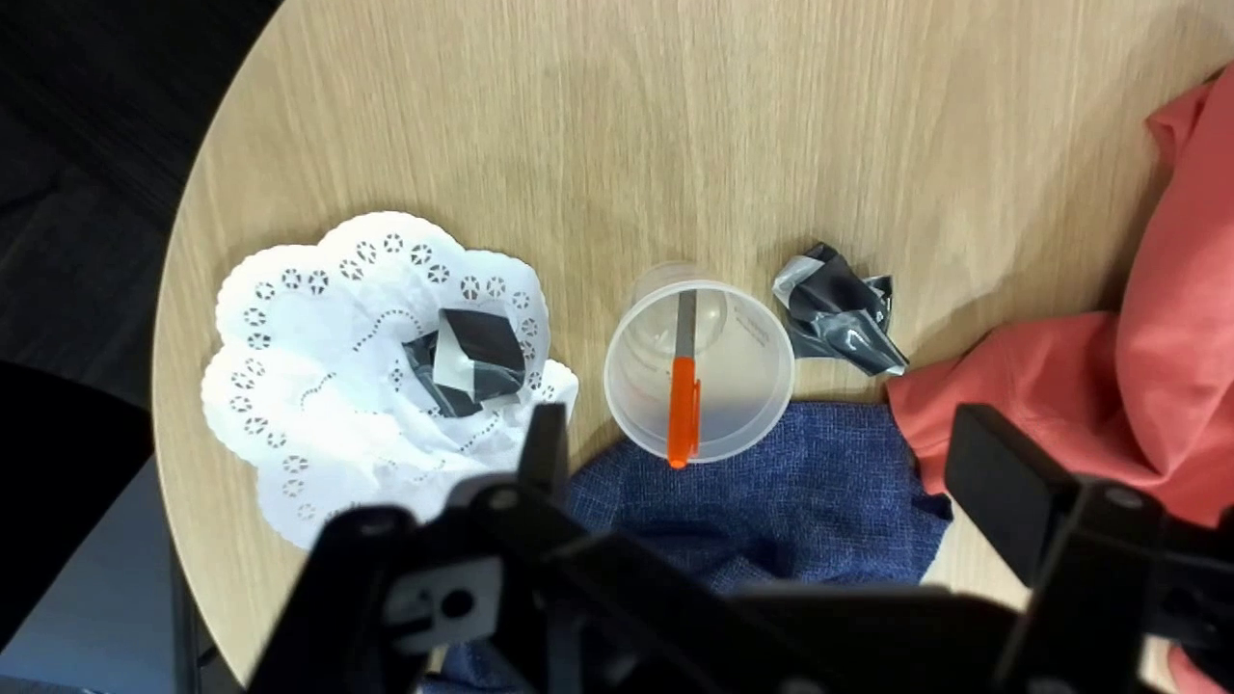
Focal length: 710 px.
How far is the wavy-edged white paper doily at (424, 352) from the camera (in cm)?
45.6
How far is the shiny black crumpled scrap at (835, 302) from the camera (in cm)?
42.6
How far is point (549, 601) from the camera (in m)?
0.096
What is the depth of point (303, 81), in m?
0.391
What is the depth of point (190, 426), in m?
0.454
